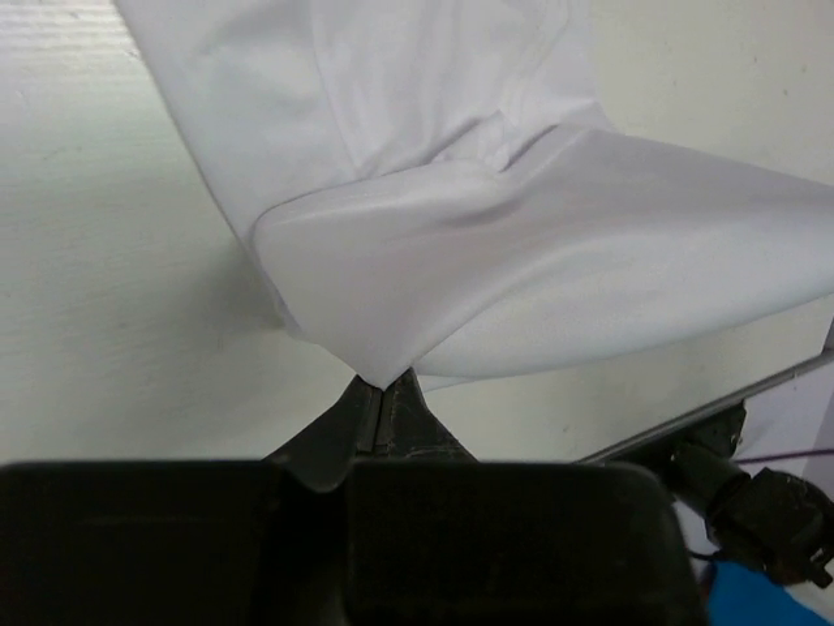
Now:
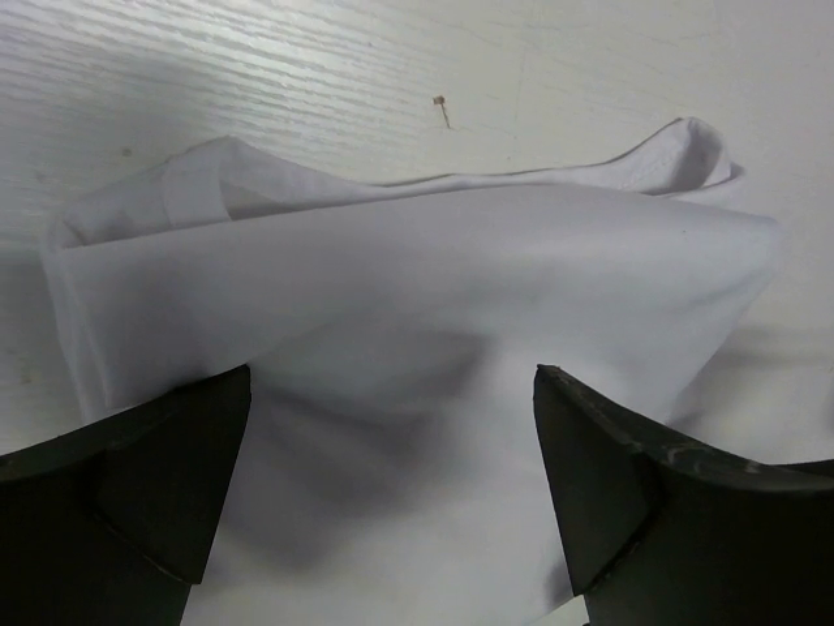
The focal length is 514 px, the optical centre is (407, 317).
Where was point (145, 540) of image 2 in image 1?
on the gripper
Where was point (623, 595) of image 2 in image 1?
on the gripper
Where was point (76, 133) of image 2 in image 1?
out of view
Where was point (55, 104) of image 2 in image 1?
out of view
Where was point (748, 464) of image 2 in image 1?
on the gripper
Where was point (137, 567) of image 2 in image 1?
on the gripper
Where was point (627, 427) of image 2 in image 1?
on the gripper
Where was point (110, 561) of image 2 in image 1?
on the gripper
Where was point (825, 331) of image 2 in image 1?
out of view
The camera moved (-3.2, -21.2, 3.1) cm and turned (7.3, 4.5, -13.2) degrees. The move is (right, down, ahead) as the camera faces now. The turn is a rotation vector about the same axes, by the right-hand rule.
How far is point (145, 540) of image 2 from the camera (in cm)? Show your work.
In image 1: it moves with the camera, so can't triangulate
Depth by eye ≈ 9.3 cm
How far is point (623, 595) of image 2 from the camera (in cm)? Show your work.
In image 1: it moves with the camera, so can't triangulate
Depth by eye ≈ 8.7 cm
